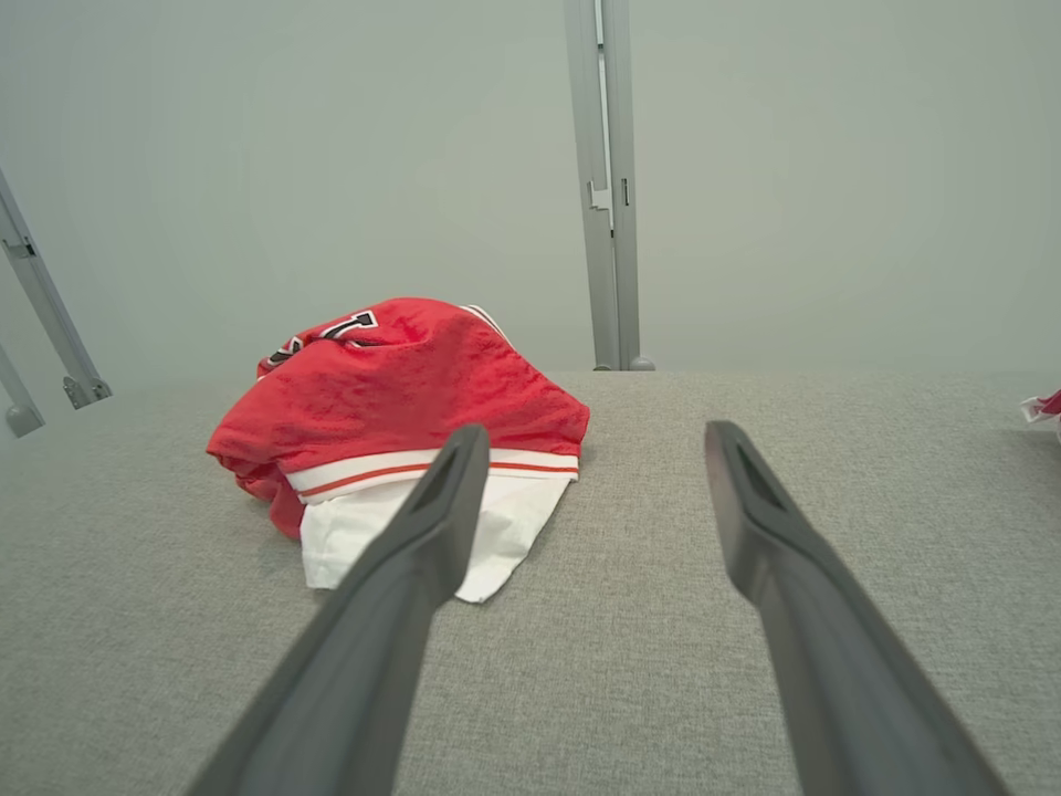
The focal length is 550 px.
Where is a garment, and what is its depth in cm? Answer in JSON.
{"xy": [400, 386], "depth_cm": 29.5}
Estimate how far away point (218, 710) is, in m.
0.231
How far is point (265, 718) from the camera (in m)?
0.055
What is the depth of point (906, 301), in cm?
73.1
